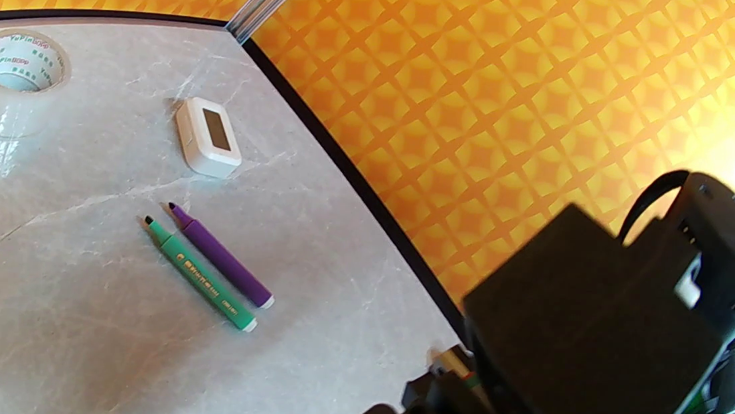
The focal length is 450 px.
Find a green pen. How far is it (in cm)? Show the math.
Location: (174, 250)
Edges: (144, 219), (251, 330)
Size in pixels = √((251 − 144)² + (330 − 219)²) = 154 px
True size ≈ 12.3 cm
Distance from the camera = focal length × true size / size in pixels = 450 × 12.3 / 154 = 35.9 cm
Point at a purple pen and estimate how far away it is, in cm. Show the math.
Location: (195, 230)
Edges: (168, 205), (269, 306)
Size in pixels = √((269 − 168)² + (306 − 205)²) = 143 px
True size ≈ 12.0 cm
Distance from the camera = focal length × true size / size in pixels = 450 × 12.0 / 143 = 37.8 cm
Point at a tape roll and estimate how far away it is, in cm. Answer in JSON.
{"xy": [19, 74], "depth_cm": 29.1}
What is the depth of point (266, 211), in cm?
46.8
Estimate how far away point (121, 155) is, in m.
0.355
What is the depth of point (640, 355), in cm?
5.8
